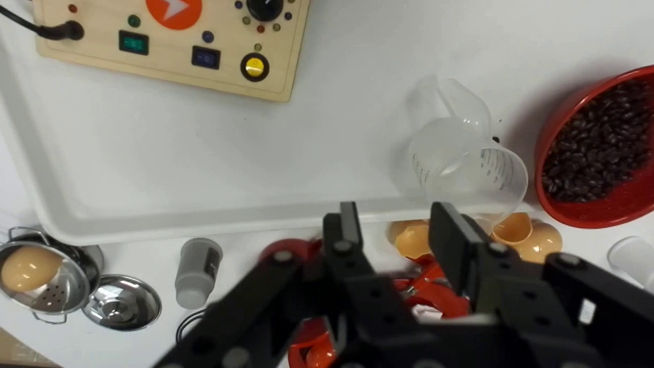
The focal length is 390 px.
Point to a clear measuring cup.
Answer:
[466, 163]

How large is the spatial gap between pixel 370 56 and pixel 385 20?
1.20 inches

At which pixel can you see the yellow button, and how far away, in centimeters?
(255,67), 31.0 centimeters

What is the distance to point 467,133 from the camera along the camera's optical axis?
0.305 m

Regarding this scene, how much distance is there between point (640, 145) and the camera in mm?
388

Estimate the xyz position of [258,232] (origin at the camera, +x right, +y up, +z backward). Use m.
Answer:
(-0.072, -0.051, -0.413)

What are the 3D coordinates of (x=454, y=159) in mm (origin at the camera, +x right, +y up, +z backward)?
(98, 19, -303)

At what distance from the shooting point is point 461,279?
14.3cm

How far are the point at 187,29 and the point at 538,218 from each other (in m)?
0.400

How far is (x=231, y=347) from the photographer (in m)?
0.083

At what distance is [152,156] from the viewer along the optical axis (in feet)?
1.192

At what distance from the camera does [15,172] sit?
1.192 ft

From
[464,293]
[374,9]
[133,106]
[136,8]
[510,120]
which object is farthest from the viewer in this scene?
[510,120]

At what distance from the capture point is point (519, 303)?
0.096 m

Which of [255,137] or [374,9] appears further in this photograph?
[255,137]

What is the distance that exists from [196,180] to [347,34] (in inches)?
7.63

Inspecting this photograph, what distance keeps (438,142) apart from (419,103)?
0.154ft

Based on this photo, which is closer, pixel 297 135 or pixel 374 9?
pixel 374 9

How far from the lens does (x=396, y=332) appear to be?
0.083 meters
